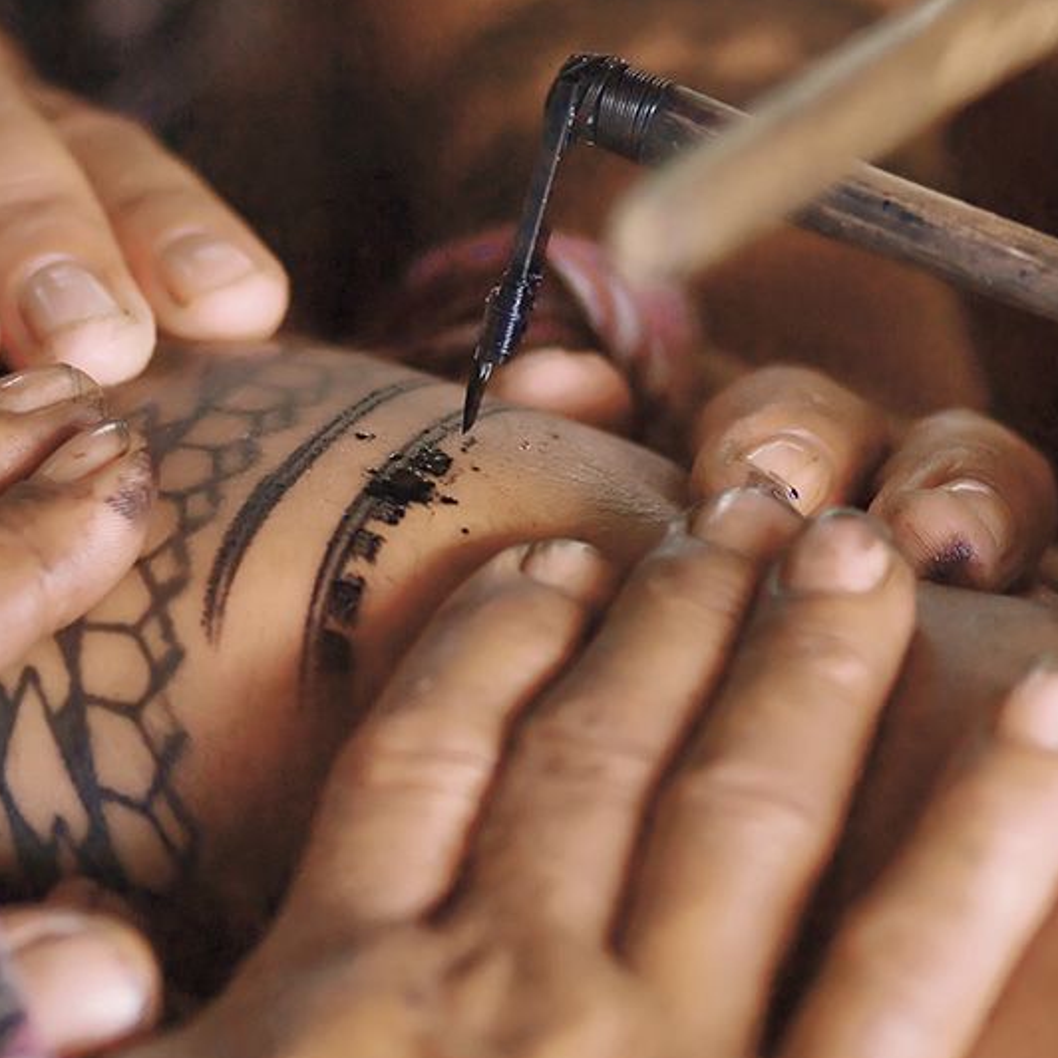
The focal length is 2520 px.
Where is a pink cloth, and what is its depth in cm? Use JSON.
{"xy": [555, 319], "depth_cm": 45.4}
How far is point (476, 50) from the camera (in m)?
0.565
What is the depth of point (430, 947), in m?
0.306
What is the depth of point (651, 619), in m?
0.335
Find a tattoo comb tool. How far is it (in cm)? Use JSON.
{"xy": [969, 265], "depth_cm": 33.5}
